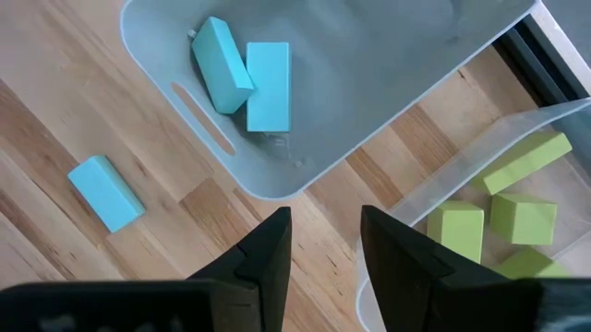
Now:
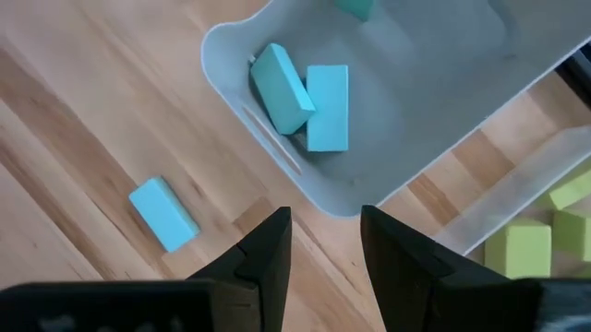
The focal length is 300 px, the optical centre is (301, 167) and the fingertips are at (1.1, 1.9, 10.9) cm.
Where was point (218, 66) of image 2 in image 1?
[147, 40]
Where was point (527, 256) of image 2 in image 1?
[461, 238]
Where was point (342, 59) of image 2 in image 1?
[286, 35]
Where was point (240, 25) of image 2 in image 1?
out of view
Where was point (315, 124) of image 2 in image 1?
[255, 104]
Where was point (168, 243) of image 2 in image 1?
[111, 222]
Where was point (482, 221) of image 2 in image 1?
[424, 204]
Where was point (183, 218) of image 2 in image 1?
[126, 197]
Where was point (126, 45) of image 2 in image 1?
[62, 14]
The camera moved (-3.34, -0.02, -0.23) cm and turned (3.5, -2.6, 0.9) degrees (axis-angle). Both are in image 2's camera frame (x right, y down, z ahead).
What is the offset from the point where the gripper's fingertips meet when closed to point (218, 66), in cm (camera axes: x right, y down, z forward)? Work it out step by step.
In image 1: (147, 40)
Lens distortion: small
With the camera's turn undone = (147, 40) rotated by (-3.5, 2.6, -0.9) degrees = (165, 66)
Parallax in x = 165 - 218 = -53 px
Pixels from centre = 165 - 301 = -136 px
Depth = (focal length × move right - pixels from centre × move ahead) / parallax = (300 × (-3.34) - (-136) × (-0.23)) / (-53) = (-1002 - 31.28) / (-53) = -1033.28 / (-53) = 19.5 cm
Right of the camera = (x - centre x) × depth / focal length = (218 - 301) × 19.5 / 300 = -5.4 cm
Down from the camera = (y - centre y) × depth / focal length = (66 - 167) × 19.5 / 300 = -6.6 cm
From the fingertips = (right, down, depth) - fingertips = (-5.4, -6.6, 19.5) - (1.1, 1.9, 10.9) = (-6.5, -8.5, 8.6) cm
Between the fingers? no
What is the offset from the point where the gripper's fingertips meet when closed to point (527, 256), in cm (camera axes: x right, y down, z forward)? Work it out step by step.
In image 1: (461, 238)
Lens distortion: small
With the camera's turn undone = (461, 238) rotated by (-3.5, 2.6, -0.9) degrees = (483, 257)
Parallax in x = 483 - 527 = -44 px
Pixels from centre = 483 - 301 = 182 px
Depth = (focal length × move right - pixels from centre × move ahead) / parallax = (300 × (-3.34) - 182 × (-0.23)) / (-44) = (-1002 - (-41.86)) / (-44) = -960.14 / (-44) = 21.8 cm
Right of the camera ≈ 16.7 cm
Down from the camera ≈ 6.6 cm
From the fingertips = (right, down, depth) - fingertips = (16.7, 6.6, 21.8) - (1.1, 1.9, 10.9) = (15.6, 4.7, 10.9) cm
Between the fingers? no
